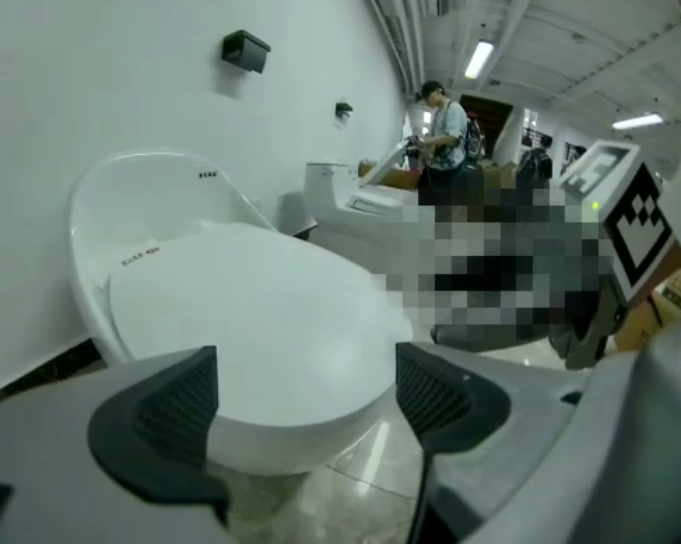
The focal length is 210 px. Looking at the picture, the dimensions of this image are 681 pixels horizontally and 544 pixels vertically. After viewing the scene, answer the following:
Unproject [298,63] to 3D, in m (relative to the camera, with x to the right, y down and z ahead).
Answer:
(-0.203, -1.177, 0.851)

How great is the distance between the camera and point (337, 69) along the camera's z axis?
3.992ft

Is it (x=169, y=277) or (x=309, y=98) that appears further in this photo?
(x=309, y=98)

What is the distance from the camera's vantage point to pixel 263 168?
0.95m

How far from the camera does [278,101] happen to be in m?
0.86

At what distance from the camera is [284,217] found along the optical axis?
127.0 cm

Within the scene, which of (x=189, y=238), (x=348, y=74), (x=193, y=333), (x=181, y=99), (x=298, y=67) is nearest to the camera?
(x=193, y=333)

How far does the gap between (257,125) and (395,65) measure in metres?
3.64

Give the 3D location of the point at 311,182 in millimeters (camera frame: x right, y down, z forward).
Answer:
(-154, -487, 1075)

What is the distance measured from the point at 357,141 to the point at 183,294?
92.56 inches

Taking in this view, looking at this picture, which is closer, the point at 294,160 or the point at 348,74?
the point at 294,160

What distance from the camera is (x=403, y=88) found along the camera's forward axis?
362.2 centimetres

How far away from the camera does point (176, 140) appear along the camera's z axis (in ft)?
1.64

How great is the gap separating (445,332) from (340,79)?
196.7cm

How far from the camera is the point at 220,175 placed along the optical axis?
433 millimetres

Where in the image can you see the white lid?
(245, 306)

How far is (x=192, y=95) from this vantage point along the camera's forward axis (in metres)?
0.47

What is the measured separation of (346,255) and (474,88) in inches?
197.17
